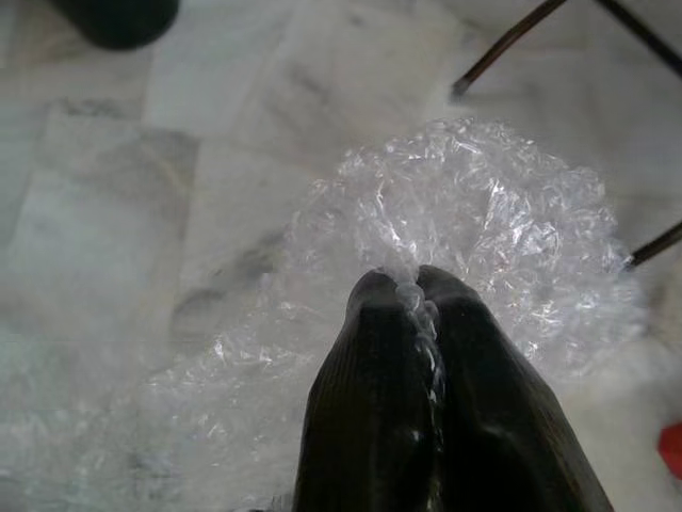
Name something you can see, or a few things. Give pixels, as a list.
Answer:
- bin (117, 16)

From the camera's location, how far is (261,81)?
2.817 feet

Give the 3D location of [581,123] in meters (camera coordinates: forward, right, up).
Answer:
(0.832, 0.465, 0.250)

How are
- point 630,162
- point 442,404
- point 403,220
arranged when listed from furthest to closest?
1. point 630,162
2. point 403,220
3. point 442,404

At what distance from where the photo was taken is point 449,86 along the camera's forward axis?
84.6cm

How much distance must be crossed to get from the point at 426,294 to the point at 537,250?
0.196ft

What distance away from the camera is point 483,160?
0.391 feet

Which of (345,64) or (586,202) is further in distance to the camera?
(345,64)

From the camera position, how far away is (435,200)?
0.375 ft

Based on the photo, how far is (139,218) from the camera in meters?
0.810

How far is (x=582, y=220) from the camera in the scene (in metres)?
0.125

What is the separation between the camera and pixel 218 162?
82.4 cm

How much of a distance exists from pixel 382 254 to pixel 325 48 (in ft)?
2.854

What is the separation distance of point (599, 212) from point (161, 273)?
29.77 inches

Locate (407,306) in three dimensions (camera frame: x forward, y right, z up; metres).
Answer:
(0.070, 0.011, -0.009)

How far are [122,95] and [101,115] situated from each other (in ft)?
0.188

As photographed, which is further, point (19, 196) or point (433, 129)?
point (19, 196)

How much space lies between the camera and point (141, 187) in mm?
825
